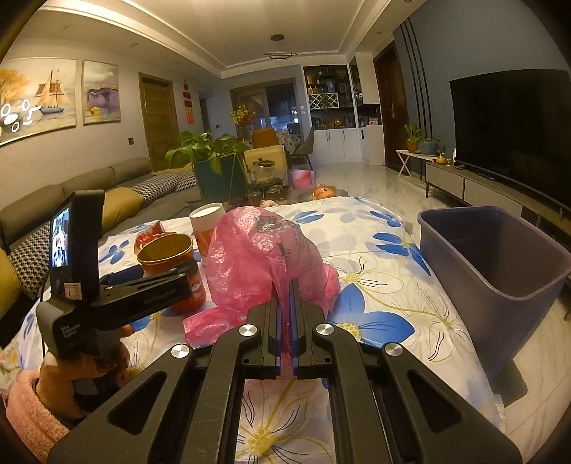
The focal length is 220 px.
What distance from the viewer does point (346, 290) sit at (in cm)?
20.4

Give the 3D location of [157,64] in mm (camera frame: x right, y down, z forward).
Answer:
(-1923, -2563, 2156)

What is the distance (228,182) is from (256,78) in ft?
15.396

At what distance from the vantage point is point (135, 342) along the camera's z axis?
0.603 feet

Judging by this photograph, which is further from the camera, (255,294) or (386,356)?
(255,294)

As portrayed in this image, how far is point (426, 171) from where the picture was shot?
1864 mm

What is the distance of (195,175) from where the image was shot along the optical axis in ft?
2.184

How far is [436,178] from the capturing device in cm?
171.3

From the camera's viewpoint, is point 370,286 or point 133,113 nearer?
point 370,286

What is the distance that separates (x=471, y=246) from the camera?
0.300 metres

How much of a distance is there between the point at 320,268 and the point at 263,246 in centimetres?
4.2

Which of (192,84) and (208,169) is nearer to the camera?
(208,169)

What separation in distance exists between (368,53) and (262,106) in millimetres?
2600

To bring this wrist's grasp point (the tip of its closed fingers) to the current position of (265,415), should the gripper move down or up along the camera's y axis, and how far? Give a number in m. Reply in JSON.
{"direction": "down", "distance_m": 0.092}

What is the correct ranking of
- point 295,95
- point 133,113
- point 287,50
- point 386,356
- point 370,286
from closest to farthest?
point 386,356 < point 370,286 < point 133,113 < point 287,50 < point 295,95

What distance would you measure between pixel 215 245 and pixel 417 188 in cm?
271.1

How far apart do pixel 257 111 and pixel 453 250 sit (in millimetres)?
5094

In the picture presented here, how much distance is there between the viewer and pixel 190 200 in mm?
1623

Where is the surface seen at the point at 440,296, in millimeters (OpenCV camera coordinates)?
(172, 69, 195)

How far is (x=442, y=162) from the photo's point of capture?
5.546 feet

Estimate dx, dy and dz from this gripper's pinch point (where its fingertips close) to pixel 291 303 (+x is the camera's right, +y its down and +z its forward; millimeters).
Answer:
(2, -4, -28)

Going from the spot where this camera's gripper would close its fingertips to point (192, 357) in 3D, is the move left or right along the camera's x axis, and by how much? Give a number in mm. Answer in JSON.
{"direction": "left", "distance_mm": 34}

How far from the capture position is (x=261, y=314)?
0.304 feet

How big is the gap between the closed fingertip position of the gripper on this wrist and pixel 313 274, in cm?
2.1

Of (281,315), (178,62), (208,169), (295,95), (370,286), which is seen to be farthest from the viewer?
(295,95)

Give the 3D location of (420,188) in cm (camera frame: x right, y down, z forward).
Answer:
(161.0, -54.9, 223.5)

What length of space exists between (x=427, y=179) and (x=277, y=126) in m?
3.586
